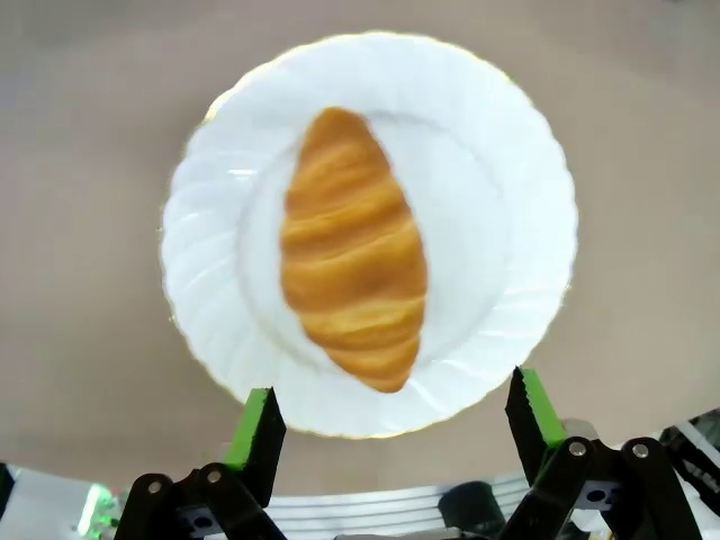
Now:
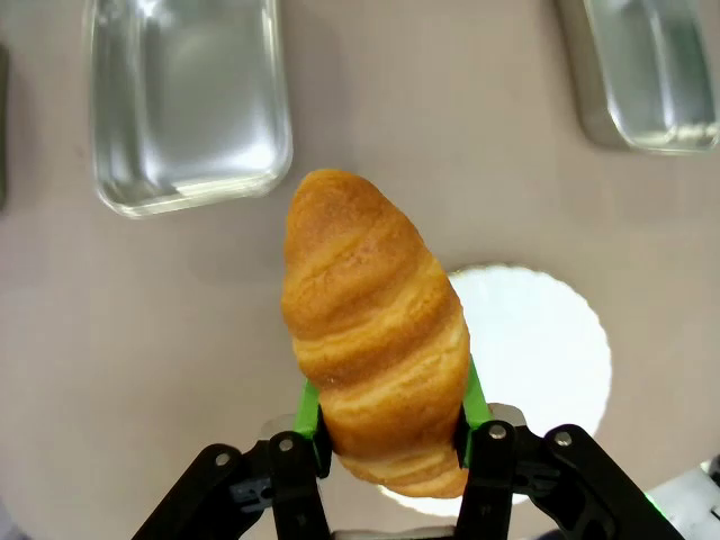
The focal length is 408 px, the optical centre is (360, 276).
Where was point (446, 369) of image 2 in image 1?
moved
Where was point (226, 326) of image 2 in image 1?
[40, 99]
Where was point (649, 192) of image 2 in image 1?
[644, 32]
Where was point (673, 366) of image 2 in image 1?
[654, 280]
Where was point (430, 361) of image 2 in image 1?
moved
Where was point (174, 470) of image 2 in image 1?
out of view
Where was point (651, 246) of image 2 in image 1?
[643, 99]
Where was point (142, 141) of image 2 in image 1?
out of view
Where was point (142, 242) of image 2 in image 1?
out of view
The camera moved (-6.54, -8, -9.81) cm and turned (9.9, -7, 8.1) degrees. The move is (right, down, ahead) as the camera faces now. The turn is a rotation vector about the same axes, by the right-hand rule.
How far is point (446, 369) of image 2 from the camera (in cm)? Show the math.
In image 1: it moved, so can't triangulate
Depth ~ 11.4 cm
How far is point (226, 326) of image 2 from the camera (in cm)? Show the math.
In image 1: (40, 99)
Lens distortion: too large to triangulate
Depth ~ 29.1 cm
